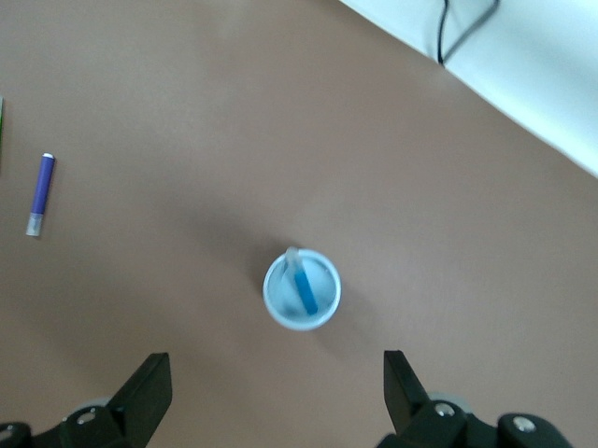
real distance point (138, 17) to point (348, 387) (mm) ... 664
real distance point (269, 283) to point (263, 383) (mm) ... 169
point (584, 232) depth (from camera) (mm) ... 478
